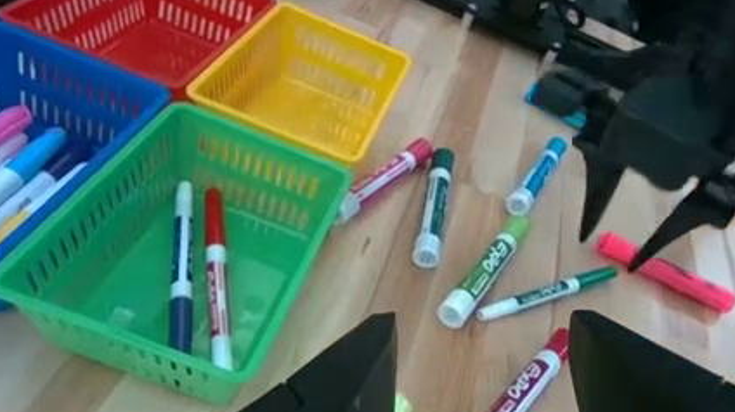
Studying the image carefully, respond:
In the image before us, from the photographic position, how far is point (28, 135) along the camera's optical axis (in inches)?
14.66

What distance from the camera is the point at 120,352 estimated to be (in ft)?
0.835

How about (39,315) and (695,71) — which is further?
(695,71)

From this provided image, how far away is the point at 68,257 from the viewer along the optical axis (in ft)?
0.934

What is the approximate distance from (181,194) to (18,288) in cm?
11.5

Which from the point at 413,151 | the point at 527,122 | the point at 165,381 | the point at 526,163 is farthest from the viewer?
the point at 527,122

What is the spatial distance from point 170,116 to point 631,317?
34.0 cm

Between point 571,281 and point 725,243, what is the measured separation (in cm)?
21.9

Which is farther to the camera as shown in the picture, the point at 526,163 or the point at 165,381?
the point at 526,163

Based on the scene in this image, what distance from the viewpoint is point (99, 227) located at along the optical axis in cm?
30.3

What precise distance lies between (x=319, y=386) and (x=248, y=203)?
0.307 m

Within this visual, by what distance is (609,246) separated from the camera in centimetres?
42.9

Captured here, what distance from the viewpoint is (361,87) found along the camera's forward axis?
47.7 cm

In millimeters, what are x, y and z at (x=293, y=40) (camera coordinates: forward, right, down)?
(471, -57, -132)

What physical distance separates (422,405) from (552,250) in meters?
0.183

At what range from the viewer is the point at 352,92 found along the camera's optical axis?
0.481 meters

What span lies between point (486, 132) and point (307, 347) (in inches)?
11.29

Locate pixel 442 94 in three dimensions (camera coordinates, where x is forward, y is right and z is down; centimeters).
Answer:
(54.2, 7.4, -10.7)

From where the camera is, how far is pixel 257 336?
0.313 meters

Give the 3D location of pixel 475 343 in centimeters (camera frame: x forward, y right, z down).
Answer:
(34.4, 6.8, 8.7)

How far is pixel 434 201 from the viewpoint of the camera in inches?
15.90

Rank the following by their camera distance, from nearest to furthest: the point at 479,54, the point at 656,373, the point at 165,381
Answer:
the point at 656,373 < the point at 165,381 < the point at 479,54

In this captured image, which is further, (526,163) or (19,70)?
(526,163)
